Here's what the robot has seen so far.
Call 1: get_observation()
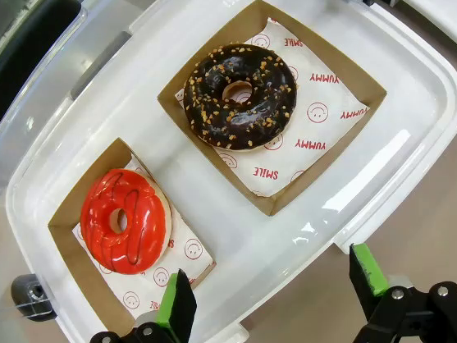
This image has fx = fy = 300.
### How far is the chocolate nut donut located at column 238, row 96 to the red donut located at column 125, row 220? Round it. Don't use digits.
fifteen centimetres

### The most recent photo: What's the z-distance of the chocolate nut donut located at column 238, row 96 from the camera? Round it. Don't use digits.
twenty-four centimetres

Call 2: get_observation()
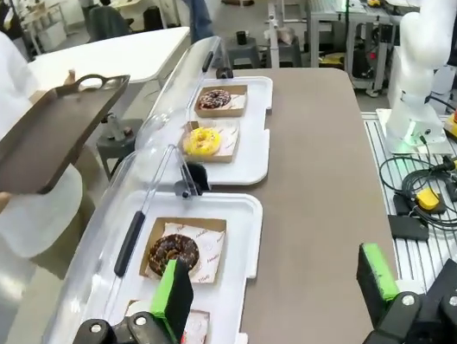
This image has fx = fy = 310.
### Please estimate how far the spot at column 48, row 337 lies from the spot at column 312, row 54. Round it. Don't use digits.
two hundred thirty-four centimetres

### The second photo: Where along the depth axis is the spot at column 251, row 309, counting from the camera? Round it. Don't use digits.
forty-eight centimetres

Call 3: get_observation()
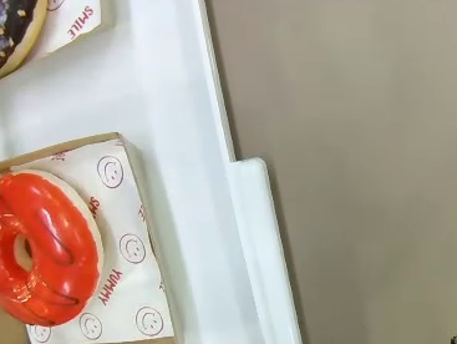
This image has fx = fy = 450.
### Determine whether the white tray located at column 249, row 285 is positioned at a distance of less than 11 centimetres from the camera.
no

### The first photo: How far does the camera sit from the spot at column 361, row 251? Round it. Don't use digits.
twelve centimetres

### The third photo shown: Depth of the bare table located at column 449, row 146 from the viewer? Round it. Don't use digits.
twenty-one centimetres

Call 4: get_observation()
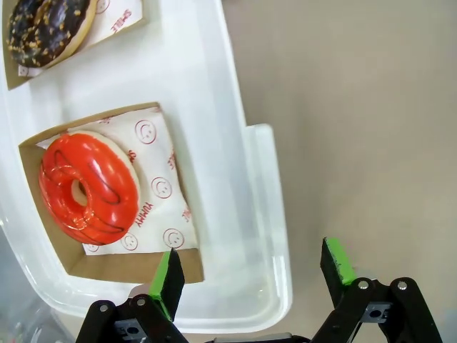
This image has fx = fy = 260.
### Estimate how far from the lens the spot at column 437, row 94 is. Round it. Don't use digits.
fifteen centimetres

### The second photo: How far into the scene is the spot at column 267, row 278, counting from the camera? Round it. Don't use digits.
fifty-two centimetres

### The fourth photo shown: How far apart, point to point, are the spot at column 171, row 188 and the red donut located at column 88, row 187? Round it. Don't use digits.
six centimetres

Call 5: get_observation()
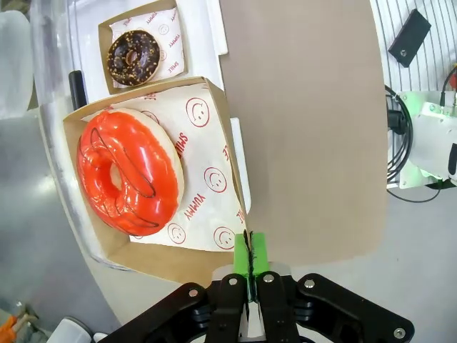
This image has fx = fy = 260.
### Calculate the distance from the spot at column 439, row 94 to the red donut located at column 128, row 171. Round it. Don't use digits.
sixty-eight centimetres

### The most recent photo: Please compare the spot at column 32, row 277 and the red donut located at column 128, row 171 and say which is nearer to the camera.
the red donut located at column 128, row 171

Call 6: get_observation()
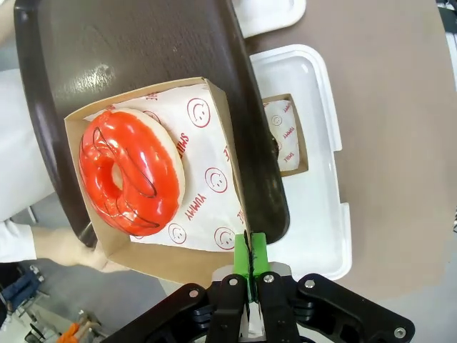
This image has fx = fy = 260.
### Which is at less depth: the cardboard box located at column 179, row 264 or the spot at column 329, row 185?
the cardboard box located at column 179, row 264

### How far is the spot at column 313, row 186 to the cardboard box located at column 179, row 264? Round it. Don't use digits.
thirty-three centimetres

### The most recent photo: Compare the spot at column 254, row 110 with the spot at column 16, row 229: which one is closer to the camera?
the spot at column 254, row 110

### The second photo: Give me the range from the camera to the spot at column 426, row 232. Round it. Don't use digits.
sixty-six centimetres

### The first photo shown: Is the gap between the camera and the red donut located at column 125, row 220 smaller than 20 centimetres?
no

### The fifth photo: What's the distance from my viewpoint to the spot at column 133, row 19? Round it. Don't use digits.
thirty-five centimetres

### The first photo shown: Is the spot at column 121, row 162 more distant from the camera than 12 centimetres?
yes

